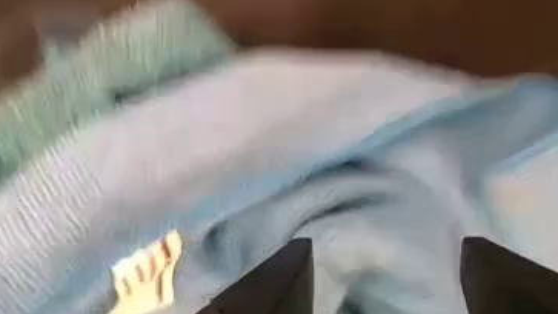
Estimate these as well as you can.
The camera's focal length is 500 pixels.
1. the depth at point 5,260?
13.9 cm.
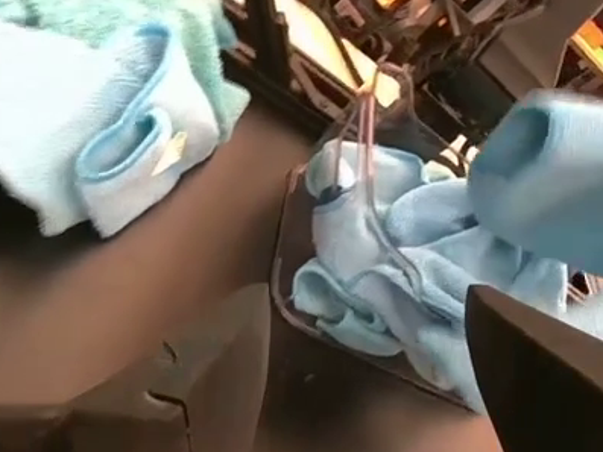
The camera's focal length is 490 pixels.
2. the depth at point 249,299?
9.5 cm.
